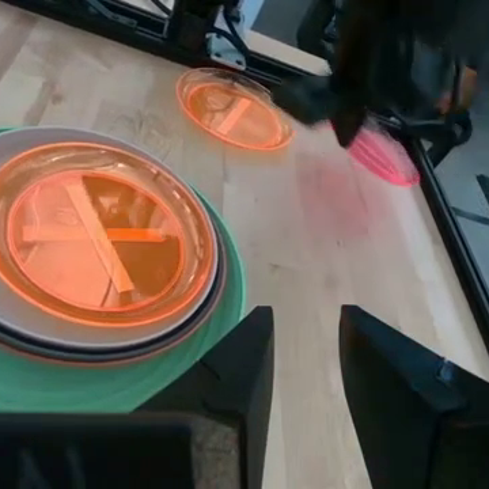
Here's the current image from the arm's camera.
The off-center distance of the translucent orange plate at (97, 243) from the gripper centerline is 0.125 meters to the left.
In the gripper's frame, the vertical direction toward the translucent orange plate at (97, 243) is down.
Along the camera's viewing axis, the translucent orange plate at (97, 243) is 0.306 meters out.
